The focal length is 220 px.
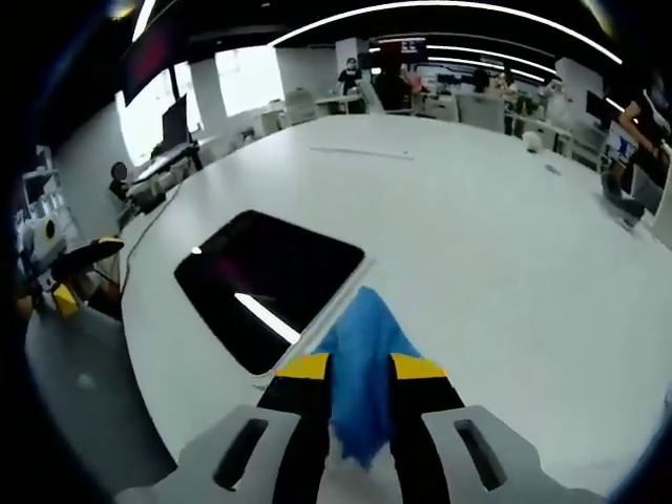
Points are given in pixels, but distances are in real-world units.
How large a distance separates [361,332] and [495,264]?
6.48 inches

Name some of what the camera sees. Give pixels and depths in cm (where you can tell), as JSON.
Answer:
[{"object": "dark mirror", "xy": [270, 286]}, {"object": "blue cleaning cloth", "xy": [362, 342], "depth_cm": 13.4}]

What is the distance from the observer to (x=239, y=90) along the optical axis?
3361 millimetres

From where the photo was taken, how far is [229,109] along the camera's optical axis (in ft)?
11.232

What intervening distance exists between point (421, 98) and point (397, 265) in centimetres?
270.6

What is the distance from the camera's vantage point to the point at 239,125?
12.330ft

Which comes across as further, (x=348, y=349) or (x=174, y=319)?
(x=174, y=319)

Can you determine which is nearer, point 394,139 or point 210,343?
point 210,343

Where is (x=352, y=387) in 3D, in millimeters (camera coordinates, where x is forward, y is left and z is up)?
(113, -2, -76)

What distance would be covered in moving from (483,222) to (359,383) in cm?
25.0

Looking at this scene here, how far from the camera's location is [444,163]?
0.405 m

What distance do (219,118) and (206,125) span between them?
1.098 ft

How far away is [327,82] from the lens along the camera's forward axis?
15.522 feet

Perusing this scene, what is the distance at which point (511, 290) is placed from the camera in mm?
173

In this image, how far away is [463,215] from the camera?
10.44 inches

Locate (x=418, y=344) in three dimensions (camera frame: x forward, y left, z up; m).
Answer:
(0.155, -0.053, -0.067)

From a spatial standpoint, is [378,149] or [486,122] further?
[486,122]

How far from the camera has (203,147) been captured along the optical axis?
1607 millimetres
